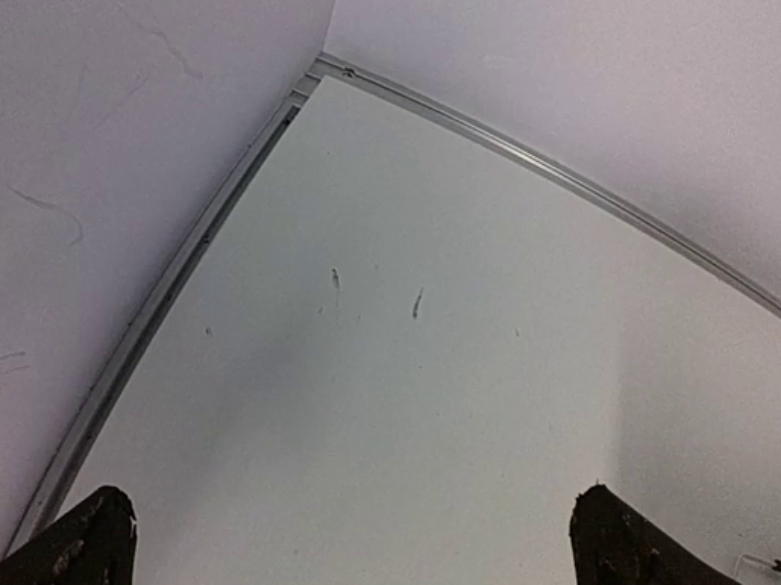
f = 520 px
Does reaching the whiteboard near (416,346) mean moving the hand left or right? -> Right.
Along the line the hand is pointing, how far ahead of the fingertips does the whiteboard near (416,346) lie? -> 23.9 centimetres.
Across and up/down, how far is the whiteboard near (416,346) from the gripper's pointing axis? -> 4.1 centimetres right; 12.6 centimetres down.
